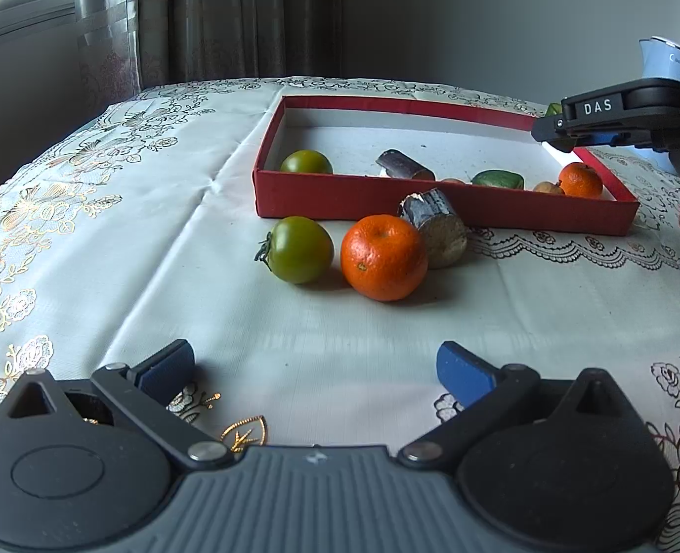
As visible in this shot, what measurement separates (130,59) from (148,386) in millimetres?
728

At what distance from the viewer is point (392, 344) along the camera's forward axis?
16.6cm

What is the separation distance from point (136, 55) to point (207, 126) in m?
0.39

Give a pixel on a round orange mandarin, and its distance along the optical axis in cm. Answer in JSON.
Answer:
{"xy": [383, 257], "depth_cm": 17.1}

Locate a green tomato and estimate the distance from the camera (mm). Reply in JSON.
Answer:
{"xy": [299, 250], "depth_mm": 179}

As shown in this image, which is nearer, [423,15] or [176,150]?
[176,150]

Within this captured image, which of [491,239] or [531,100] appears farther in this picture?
[531,100]

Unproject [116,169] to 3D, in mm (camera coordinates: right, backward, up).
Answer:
(-212, -294, 100)

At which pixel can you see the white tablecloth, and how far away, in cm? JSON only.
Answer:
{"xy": [177, 289], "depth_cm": 18.5}

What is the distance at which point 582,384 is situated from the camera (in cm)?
8.0

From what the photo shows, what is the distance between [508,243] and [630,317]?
102 millimetres

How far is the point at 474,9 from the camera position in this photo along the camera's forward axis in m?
0.91

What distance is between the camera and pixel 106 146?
34.2 cm

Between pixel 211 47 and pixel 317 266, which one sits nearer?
pixel 317 266

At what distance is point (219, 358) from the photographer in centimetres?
15.4

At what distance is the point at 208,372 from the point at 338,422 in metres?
0.06

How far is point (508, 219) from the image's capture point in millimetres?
240

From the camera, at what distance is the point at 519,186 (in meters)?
0.24

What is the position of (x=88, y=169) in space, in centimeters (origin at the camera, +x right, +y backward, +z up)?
(-25.2, -29.7, 10.5)

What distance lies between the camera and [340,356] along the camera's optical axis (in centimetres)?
16.0
